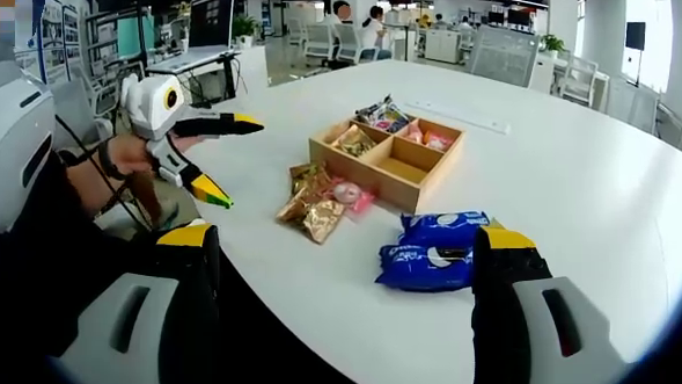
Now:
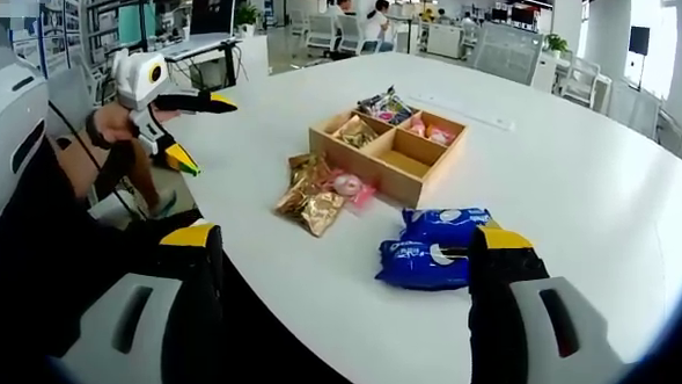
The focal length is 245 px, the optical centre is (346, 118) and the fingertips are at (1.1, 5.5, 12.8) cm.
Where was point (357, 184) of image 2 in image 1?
[357, 192]
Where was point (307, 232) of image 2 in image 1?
[309, 239]
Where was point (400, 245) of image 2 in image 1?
[398, 249]
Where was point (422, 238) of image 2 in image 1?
[420, 242]
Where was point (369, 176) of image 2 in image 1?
[368, 184]
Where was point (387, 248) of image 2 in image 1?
[386, 253]
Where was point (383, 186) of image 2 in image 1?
[382, 193]
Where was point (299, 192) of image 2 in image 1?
[300, 201]
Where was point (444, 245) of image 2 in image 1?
[442, 248]
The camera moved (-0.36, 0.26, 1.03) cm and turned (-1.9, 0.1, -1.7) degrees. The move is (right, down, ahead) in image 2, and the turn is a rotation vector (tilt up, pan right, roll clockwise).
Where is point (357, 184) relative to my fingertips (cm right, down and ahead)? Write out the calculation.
In image 1: (357, 192)
Lens distortion: small
With the camera's turn undone = (357, 192) rotated by (1.9, -0.1, 1.7) degrees = (354, 183)
Parallax in x = 354 - 357 = -3 px, too small to triangulate
Depth by eye ~ 30.9 cm
Right of the camera ~ 1.5 cm
Down from the camera ~ 8.6 cm
Offset = (right, down, depth) - fingertips = (1.5, 8.6, 30.9) - (1.1, 5.5, 12.8) = (0.4, 3.1, 18.1) cm
Between the fingers? no
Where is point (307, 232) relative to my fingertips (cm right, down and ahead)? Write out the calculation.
In image 1: (309, 239)
Lens distortion: small
With the camera's turn undone = (309, 239) rotated by (1.9, -0.1, 1.7) degrees = (306, 228)
Parallax in y = 228 - 232 = -4 px, too small to triangulate
Depth by eye ~ 25.7 cm
Right of the camera ~ -4.4 cm
Down from the camera ~ 13.1 cm
Offset = (right, down, depth) - fingertips = (-4.4, 13.1, 25.7) - (1.1, 5.5, 12.8) = (-5.5, 7.6, 12.9) cm
Between the fingers? no
